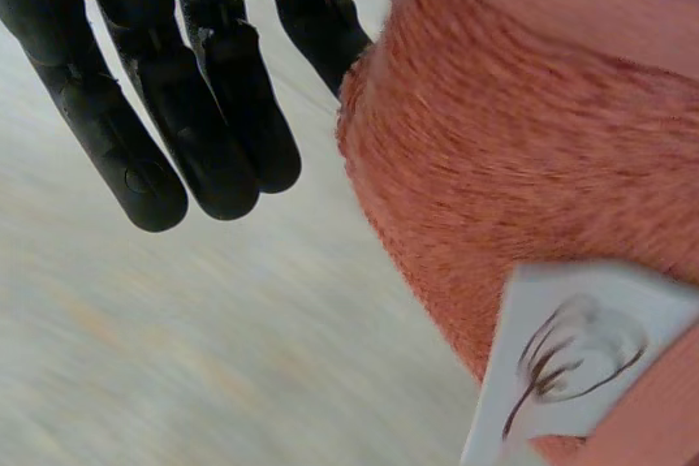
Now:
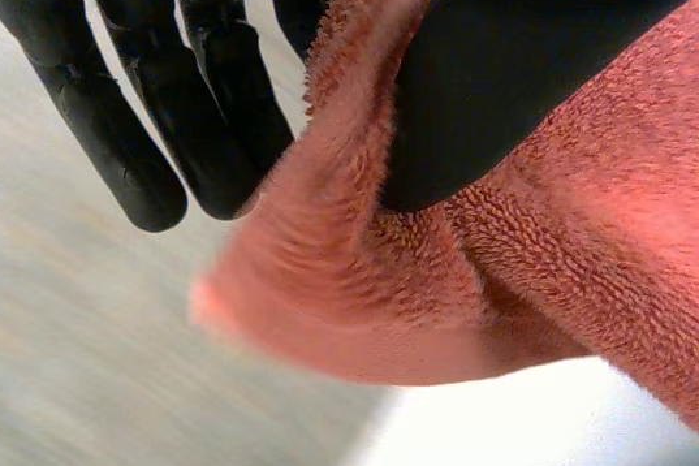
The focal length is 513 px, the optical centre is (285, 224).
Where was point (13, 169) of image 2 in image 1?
[228, 320]
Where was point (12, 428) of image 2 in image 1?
out of view
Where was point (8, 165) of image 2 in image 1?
[224, 316]
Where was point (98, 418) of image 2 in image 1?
out of view
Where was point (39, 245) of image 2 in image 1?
[248, 397]
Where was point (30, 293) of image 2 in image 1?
[237, 447]
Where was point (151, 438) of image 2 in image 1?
out of view
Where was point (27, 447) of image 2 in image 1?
out of view
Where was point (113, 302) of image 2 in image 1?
[317, 463]
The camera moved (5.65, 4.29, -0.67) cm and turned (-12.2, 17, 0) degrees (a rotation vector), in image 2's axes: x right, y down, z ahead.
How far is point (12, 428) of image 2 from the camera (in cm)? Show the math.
Match in image 1: out of view, so can't triangulate
Depth by eye ≈ 50.3 cm
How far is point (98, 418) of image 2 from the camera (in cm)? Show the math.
Match in image 1: out of view, so can't triangulate
Depth by eye ≈ 52.3 cm
